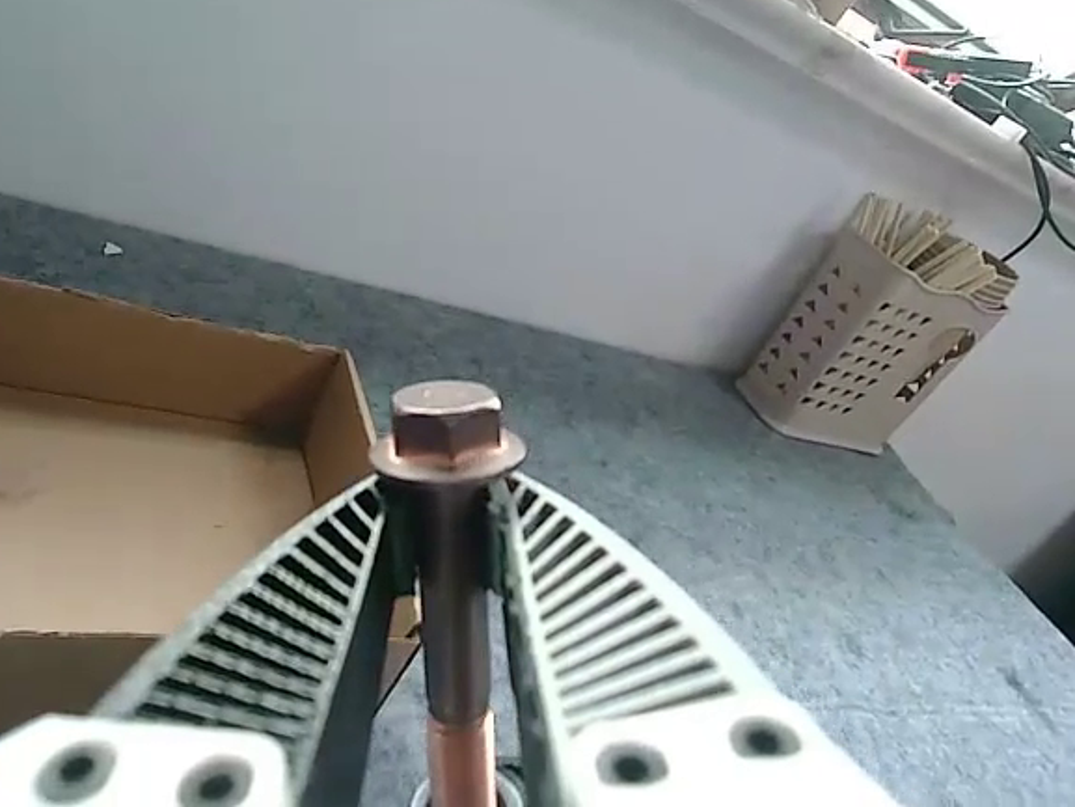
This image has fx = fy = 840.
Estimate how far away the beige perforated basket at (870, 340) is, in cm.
64.0
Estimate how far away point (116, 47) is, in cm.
41.5
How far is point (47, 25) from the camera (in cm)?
40.0
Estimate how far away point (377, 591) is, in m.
0.109
